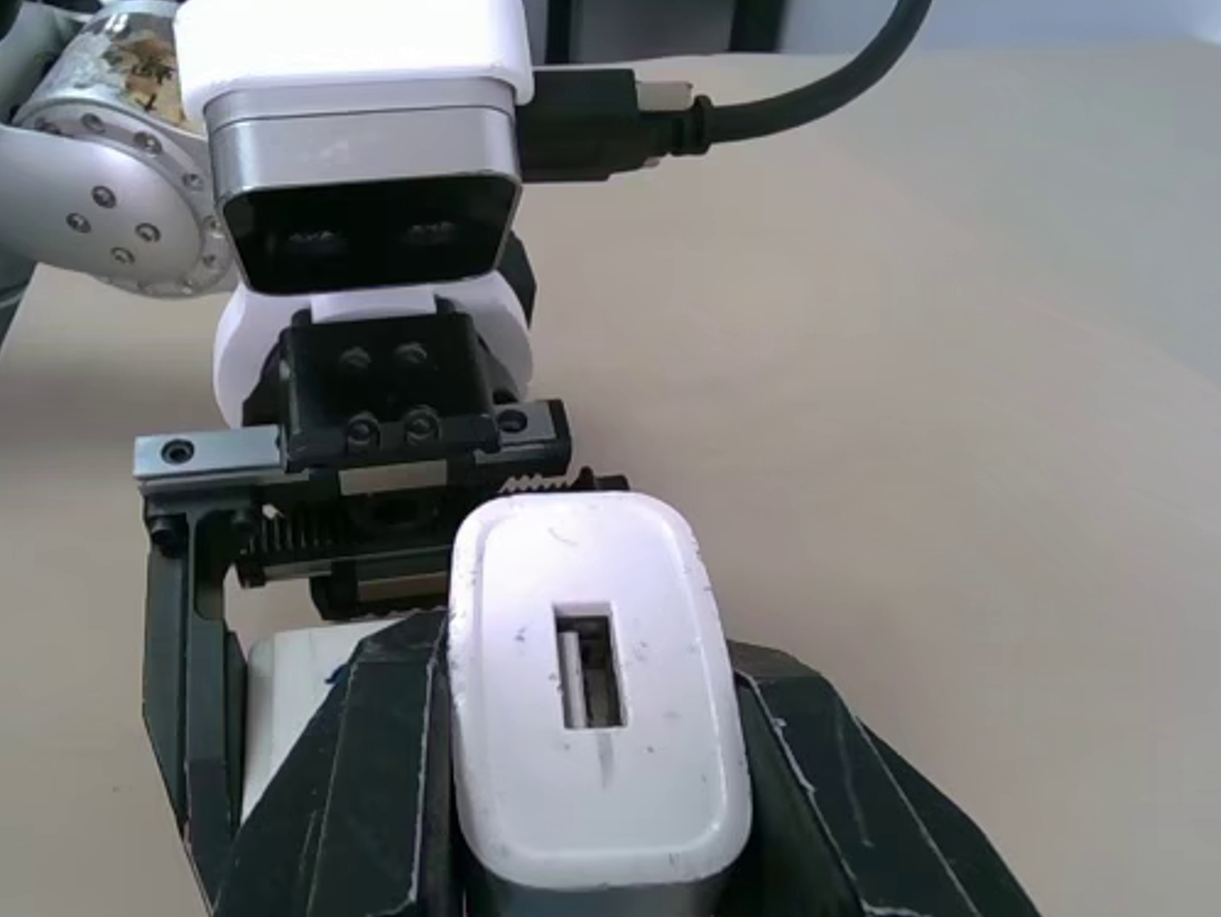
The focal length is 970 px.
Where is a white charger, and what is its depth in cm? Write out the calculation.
Position in the image: (599, 741)
Edge pixels: (457, 775), (744, 758)
Size in the image = sqrt((744 - 457)^2 + (775 - 758)^2) = 288 px
True size: about 2.2 cm
Depth = focal length * true size / size in the image = 970 * 2.2 / 288 = 7.4 cm
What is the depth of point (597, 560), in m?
0.082
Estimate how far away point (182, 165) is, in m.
0.218
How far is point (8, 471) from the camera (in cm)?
27.0
